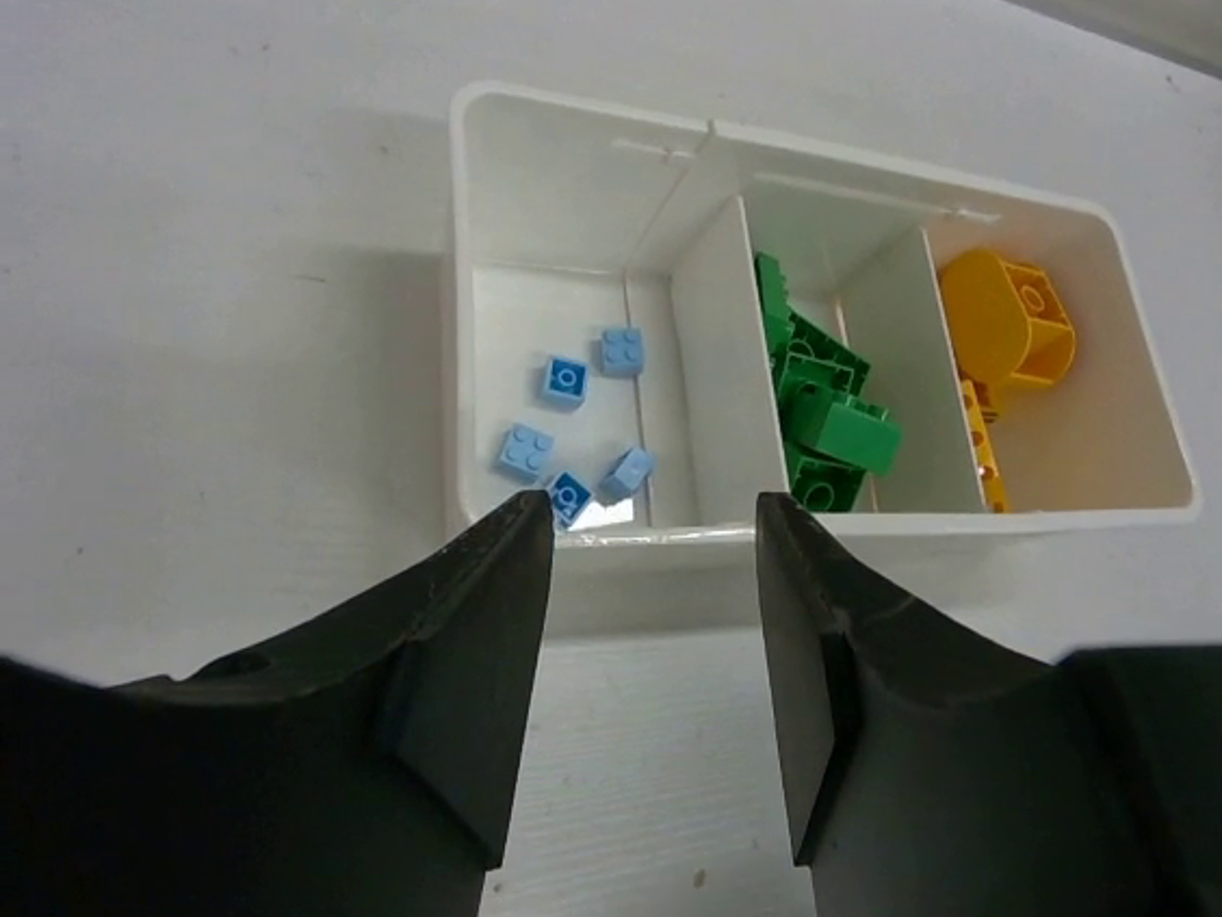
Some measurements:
Input: length the green lego seen at (830, 421) please
Use cm. No need to be exact.
Output: 4 cm
Input: Compute the norm of the vector from the light-blue cube brick seen at (633, 469) to the blue lego seen at (527, 447). Use cm. No need to be exact.
Output: 4 cm
Input: Am I right that the green lego seen at (830, 421) is wider than 4 cm?
Output: no
